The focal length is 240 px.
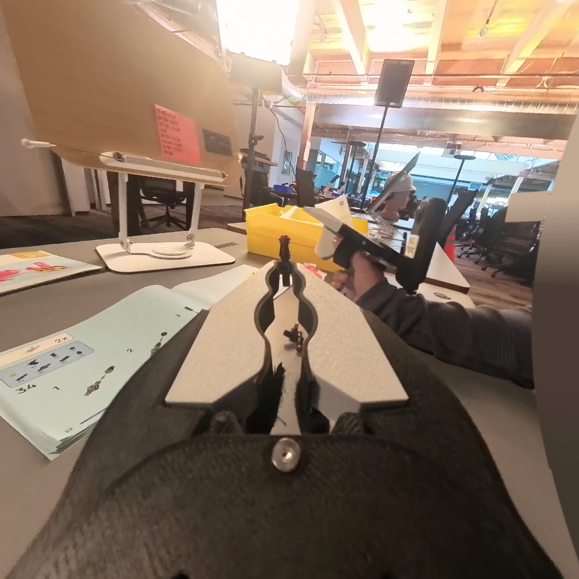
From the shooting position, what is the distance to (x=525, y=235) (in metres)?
3.611

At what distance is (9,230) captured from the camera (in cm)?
239.8

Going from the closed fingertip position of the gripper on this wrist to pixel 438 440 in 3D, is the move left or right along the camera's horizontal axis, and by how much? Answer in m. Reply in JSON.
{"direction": "right", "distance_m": 0.034}

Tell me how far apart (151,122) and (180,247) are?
0.729ft

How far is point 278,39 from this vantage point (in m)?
0.730

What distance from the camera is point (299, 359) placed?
25.8cm

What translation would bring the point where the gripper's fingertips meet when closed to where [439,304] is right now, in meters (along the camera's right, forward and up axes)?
(0.187, 0.152, -0.033)

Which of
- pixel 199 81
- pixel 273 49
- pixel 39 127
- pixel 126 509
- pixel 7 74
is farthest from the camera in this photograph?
pixel 7 74

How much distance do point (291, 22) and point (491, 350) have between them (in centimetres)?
94.1

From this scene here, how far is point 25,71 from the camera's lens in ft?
0.918

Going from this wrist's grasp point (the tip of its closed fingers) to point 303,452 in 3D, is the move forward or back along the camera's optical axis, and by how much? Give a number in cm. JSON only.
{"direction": "back", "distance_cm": 10.1}

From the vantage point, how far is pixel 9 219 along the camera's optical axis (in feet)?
8.905

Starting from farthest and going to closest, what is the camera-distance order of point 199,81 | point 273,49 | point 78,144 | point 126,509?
1. point 273,49
2. point 199,81
3. point 78,144
4. point 126,509

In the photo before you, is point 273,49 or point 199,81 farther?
point 273,49

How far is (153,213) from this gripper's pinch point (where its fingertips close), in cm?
441.8

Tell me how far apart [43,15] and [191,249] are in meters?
0.353

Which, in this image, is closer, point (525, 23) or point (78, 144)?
point (78, 144)

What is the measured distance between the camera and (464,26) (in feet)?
12.066

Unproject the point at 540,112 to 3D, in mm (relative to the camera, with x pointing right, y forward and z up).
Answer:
(4262, 4119, 3004)

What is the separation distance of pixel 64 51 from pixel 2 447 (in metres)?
0.438

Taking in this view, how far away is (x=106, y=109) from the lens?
344mm

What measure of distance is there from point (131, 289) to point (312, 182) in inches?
99.72

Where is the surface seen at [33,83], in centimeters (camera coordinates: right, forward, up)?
(-30.1, 28.5, 24.3)

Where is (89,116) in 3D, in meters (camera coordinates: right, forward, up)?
(-0.271, 0.329, 0.234)

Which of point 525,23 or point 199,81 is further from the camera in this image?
point 525,23

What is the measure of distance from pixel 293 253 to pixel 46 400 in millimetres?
468

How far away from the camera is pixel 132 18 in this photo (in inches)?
14.20
